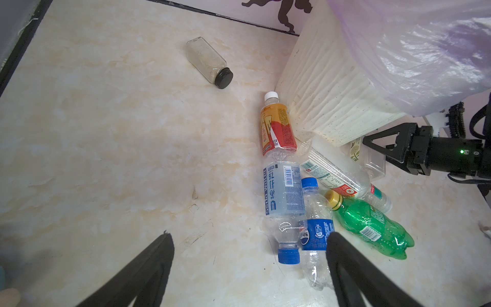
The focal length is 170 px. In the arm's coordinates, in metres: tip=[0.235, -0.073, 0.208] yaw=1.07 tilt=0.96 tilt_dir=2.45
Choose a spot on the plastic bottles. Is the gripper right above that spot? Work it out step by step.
Plastic bottles: pixel (284, 191)
Where the gripper would land: (214, 242)
Offset right in the image ≈ 0.096 m
Offset up in the image ≈ 0.065 m
Image right, in the arm's axes = (cos(yaw), sin(yaw)) = (cos(1.07), sin(1.07)) = (0.480, 0.877)
Image up, in the arm's axes = (-sin(yaw), cos(yaw)) = (-0.877, 0.480)
Move = offset right × image right + offset up × image up = 0.096 × (0.480, 0.877) + 0.065 × (-0.877, 0.480) = (-0.011, 0.115) m
Target = tip + move = (0.235, -0.073) + (-0.011, 0.115) = (0.224, 0.042) m
Distance to move = √((-0.011)² + 0.115²) = 0.116 m
Lined up (within 0.02 m)? 0.116 ≥ 0.02, so no
